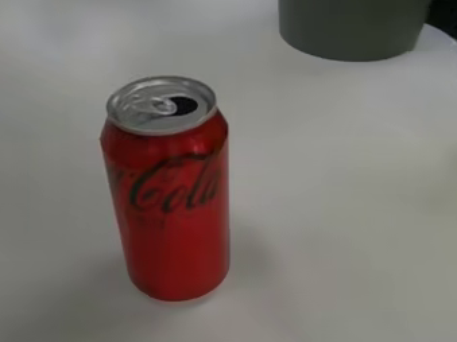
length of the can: 5.1 inches
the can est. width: 2.5 inches
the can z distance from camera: 10.2 inches
